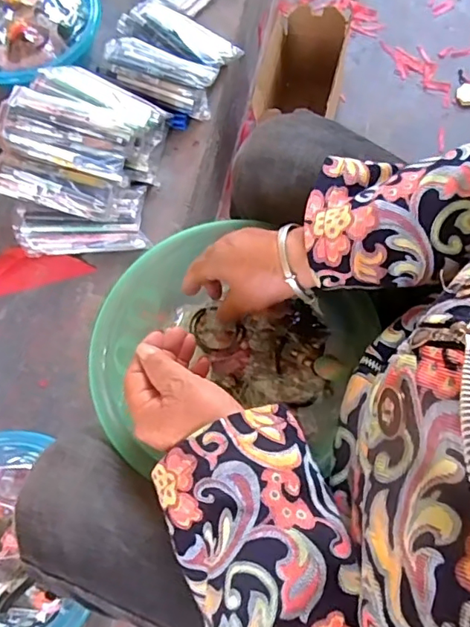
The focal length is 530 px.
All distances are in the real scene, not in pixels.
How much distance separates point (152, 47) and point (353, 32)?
19.46 inches

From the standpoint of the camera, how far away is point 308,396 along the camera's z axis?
457 mm

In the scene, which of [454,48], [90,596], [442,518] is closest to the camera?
[442,518]

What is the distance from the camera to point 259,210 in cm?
47.1

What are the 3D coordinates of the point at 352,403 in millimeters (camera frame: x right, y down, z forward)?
(85, 64, 376)

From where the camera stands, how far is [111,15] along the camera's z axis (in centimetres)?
85.9

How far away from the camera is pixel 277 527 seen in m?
0.32

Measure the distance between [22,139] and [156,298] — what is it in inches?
12.62

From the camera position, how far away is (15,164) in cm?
67.7

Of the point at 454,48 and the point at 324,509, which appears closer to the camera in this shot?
the point at 324,509

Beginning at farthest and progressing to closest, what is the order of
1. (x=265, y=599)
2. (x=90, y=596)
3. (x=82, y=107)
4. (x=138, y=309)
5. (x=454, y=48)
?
(x=454, y=48)
(x=82, y=107)
(x=138, y=309)
(x=90, y=596)
(x=265, y=599)

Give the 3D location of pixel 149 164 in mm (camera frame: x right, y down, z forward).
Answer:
(-121, -214, 753)

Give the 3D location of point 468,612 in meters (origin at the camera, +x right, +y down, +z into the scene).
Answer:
(0.080, 0.102, 0.181)

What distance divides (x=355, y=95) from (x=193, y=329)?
2.330 ft

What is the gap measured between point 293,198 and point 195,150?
1.190 feet

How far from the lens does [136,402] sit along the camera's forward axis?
389mm

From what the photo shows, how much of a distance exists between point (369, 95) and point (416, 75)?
0.11 m

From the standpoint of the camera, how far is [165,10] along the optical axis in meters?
0.79

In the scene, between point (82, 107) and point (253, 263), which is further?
point (82, 107)

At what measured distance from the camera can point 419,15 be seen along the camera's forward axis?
40.16 inches

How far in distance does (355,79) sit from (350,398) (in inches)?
32.44

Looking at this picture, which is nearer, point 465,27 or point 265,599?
point 265,599

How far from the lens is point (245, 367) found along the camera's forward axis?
48.4 centimetres
